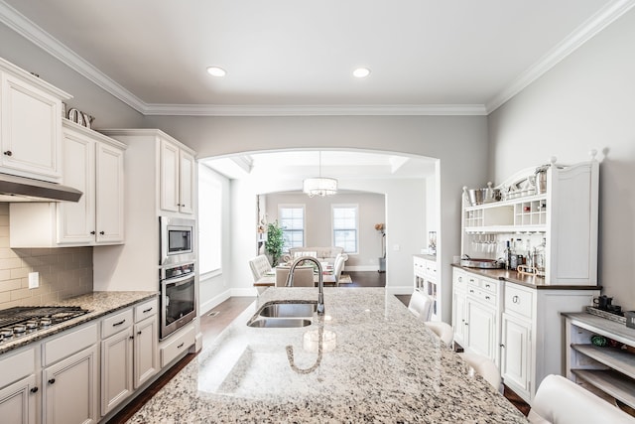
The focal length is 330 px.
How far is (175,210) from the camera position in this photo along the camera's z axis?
3.32 m

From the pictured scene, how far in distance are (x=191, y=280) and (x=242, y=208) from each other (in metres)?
3.36

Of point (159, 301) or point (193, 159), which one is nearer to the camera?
point (159, 301)

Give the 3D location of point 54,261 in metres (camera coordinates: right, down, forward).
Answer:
(-1.99, 0.37, 2.47)

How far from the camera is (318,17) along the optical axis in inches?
87.2

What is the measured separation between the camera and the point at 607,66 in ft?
7.46

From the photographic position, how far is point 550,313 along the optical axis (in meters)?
2.37

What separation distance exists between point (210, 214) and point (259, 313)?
14.4ft

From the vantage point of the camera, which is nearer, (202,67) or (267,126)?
(202,67)

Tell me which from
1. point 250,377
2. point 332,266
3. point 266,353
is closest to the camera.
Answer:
point 250,377

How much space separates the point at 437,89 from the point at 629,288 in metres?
2.31

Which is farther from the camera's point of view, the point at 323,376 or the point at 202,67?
the point at 202,67

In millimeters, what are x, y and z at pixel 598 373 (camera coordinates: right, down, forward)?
(1820, 1046, 2123)

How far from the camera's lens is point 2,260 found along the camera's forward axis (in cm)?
210

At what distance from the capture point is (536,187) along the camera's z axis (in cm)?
268

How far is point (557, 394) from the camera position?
1.02 metres

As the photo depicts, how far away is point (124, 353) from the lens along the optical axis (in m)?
2.47

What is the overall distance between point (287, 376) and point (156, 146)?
257cm

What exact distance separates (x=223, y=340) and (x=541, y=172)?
2591 mm

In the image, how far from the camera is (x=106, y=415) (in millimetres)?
2363

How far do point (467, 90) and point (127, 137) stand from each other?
3.39 m

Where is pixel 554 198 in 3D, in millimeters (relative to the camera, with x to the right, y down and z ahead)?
(1732, -102, 2402)

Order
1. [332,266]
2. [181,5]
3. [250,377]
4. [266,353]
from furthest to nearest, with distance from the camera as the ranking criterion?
[332,266] → [181,5] → [266,353] → [250,377]
